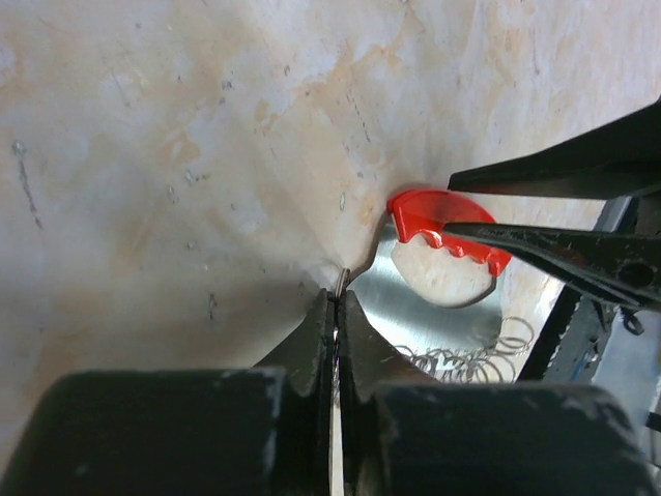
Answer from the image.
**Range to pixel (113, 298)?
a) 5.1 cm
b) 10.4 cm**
b

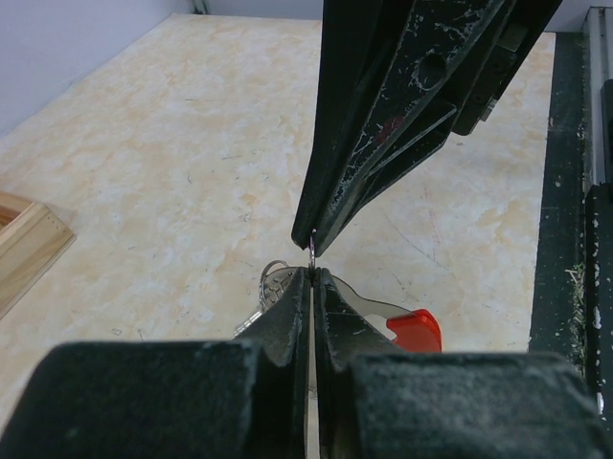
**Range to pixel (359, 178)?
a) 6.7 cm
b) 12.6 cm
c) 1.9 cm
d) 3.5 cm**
b

